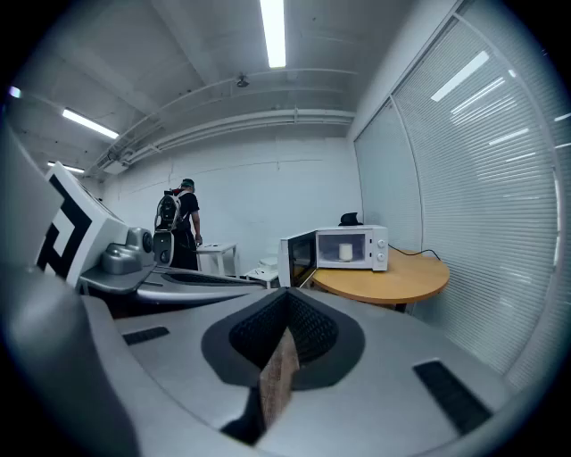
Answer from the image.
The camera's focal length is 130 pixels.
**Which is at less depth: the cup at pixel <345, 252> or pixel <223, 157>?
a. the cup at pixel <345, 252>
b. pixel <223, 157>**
a. the cup at pixel <345, 252>

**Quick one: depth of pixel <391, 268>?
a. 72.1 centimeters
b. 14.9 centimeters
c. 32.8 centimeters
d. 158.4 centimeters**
a. 72.1 centimeters

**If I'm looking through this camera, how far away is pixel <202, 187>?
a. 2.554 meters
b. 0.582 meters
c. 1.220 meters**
a. 2.554 meters

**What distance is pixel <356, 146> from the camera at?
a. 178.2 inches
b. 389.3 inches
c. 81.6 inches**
c. 81.6 inches

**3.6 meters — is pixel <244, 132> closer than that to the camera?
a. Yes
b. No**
a. Yes

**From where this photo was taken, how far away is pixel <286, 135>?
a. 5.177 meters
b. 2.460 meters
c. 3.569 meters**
b. 2.460 meters

